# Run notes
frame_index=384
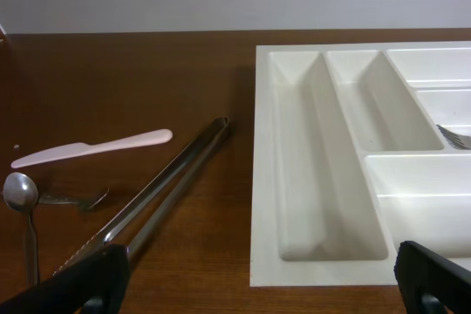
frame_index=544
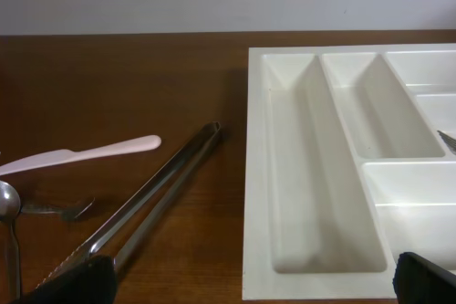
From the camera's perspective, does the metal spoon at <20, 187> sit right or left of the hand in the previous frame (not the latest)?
left
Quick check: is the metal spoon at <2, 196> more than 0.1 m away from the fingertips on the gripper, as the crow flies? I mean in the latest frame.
yes
